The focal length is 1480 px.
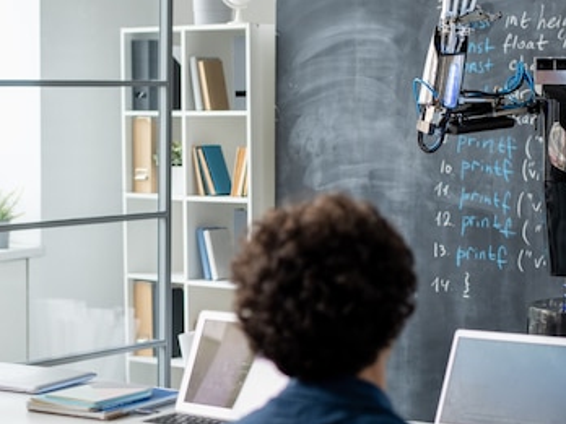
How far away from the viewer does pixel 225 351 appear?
10.4 ft

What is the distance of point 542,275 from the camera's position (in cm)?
501

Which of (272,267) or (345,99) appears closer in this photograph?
(272,267)

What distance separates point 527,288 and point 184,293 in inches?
61.0

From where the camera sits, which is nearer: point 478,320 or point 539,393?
point 539,393

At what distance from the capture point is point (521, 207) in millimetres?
5054

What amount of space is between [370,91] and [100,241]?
3.83 ft

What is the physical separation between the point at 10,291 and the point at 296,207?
3286mm

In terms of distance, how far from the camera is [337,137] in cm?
557

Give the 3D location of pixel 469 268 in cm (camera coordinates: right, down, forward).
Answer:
(65, 20, 519)

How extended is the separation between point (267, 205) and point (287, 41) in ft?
2.14

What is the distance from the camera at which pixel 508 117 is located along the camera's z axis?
3.78 meters

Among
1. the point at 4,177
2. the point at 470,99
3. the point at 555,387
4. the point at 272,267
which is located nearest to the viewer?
the point at 272,267

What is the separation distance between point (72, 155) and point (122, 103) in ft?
0.84

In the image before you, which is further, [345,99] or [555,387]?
[345,99]

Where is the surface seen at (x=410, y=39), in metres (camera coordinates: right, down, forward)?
(0.46, -0.63, 5.37)

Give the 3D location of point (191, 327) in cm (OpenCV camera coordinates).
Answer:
(-37, 46, 591)

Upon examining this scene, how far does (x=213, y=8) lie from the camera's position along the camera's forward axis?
592 cm

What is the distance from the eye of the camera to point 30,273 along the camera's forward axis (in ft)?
15.9

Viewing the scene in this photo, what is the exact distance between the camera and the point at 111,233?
5.10 m

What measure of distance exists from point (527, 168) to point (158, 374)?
1.49 m

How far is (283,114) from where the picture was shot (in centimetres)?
574

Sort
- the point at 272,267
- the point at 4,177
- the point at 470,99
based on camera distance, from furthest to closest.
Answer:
1. the point at 4,177
2. the point at 470,99
3. the point at 272,267
